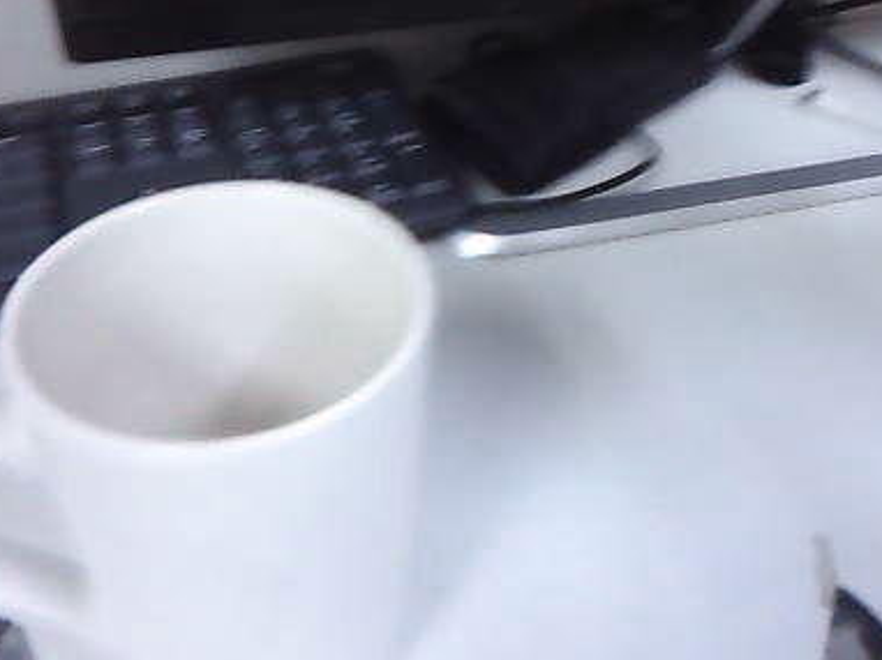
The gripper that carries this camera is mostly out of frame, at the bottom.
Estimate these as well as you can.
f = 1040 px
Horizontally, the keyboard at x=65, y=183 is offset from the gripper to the left.
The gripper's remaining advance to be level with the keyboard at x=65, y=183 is 0.294 m.
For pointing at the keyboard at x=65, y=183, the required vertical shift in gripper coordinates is down.
